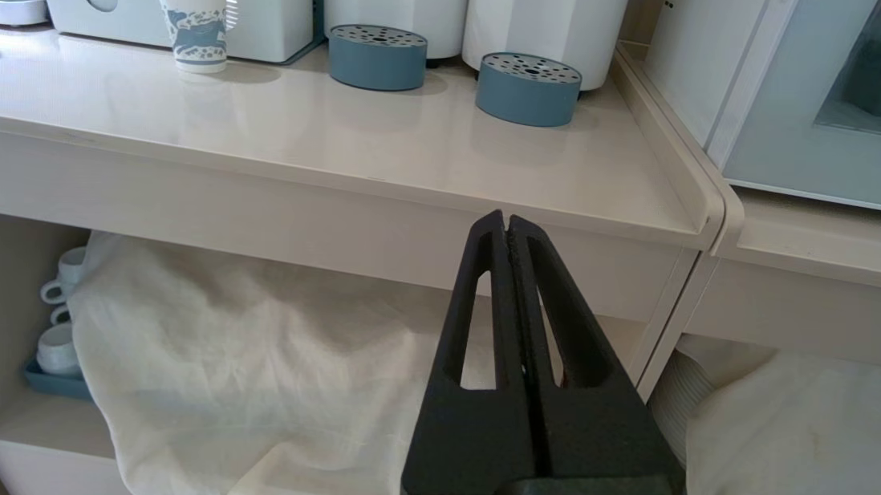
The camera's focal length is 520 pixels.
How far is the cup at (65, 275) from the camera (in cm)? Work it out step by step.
Real size ≈ 10.3 cm
Edge pixels: (48, 303), (83, 247)
Size in the image = √((83 - 48)² + (303 - 247)²) = 66 px
Distance = focal length · real size / size in the image = 520 · 10.3 / 66 = 81.2 cm
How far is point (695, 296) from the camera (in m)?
0.46
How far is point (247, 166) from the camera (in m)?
0.43
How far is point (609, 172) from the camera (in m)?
0.50
